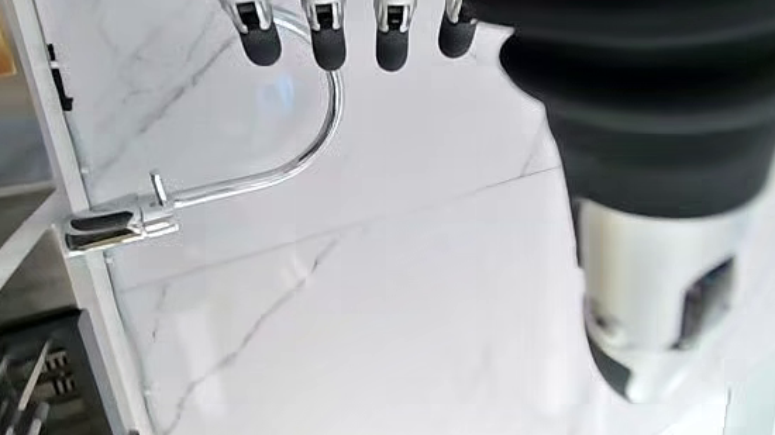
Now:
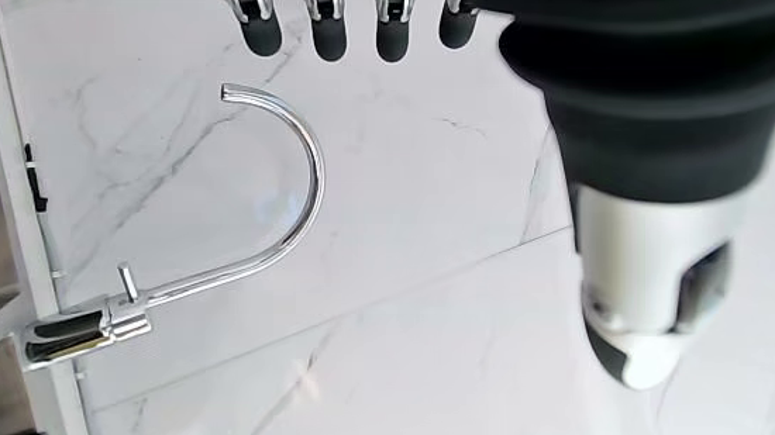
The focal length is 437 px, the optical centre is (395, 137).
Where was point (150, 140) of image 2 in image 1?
[169, 48]
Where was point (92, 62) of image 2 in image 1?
out of view
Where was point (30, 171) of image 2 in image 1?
[54, 71]
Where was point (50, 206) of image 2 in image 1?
[75, 106]
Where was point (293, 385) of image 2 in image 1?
[299, 281]
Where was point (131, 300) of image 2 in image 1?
[161, 203]
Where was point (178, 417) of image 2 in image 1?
[197, 301]
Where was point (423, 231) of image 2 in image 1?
[429, 158]
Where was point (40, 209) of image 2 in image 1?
[66, 108]
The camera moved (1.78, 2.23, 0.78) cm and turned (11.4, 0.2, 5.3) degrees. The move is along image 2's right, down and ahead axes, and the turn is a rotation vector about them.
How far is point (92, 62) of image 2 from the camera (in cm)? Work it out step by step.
Same point in image 1: out of view, so can't triangulate
Estimated depth ≈ 52.3 cm
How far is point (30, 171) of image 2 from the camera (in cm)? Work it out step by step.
Same point in image 1: (54, 71)
Lens distortion: small
Corrected for the turn = (54, 71) rotated by (-11.4, -0.2, -5.3) degrees = (52, 190)
Disparity in x = 52 − 30 = 22 px
Pixels from centre = 52 − 395 = -343 px
Depth = (focal length × move right − pixels from centre × move ahead) / disparity = (437 × 1.78 − (-343) × 0.78) / 22 = (777.86 − (-267.54)) / 22 = 1045.4 / 22 = 47.5 cm
